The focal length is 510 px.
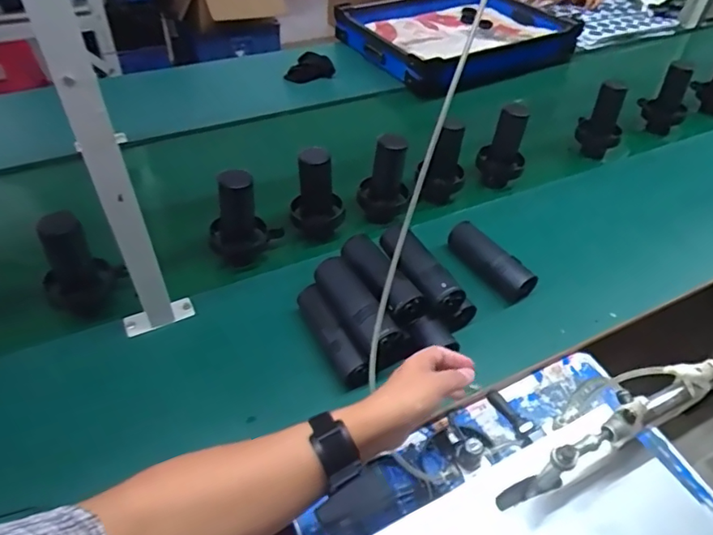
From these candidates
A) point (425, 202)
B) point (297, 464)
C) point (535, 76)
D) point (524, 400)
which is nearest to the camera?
point (297, 464)

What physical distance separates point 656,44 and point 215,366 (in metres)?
1.97

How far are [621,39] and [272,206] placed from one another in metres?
1.50

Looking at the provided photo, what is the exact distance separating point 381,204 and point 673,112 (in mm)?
852

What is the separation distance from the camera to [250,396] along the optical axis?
805 millimetres

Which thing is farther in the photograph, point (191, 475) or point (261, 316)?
point (261, 316)

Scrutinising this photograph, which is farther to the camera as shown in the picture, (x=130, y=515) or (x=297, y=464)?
(x=297, y=464)

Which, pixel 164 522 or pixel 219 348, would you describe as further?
pixel 219 348

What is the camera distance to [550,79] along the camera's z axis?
1618mm

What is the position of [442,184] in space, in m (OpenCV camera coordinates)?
(0.167, -0.161, 0.997)

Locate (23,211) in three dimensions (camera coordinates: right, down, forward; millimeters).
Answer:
(-713, -119, 1100)

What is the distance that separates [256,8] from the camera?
259.7cm

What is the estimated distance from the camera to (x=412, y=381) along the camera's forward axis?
0.51 meters

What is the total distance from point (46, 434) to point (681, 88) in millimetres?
1466

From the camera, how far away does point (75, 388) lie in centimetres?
74.6

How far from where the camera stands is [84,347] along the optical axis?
0.77 m

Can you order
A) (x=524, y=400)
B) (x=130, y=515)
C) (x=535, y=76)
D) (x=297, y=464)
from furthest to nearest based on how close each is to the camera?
(x=535, y=76) → (x=524, y=400) → (x=297, y=464) → (x=130, y=515)

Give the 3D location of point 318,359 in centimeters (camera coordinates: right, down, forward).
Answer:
(-6.1, 14.5, 81.1)

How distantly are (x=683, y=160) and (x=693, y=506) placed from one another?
0.96 metres

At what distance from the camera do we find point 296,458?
45.8cm

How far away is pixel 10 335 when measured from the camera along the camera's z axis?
30.31 inches

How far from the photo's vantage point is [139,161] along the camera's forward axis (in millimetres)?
1256

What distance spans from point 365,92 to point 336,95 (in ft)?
0.28
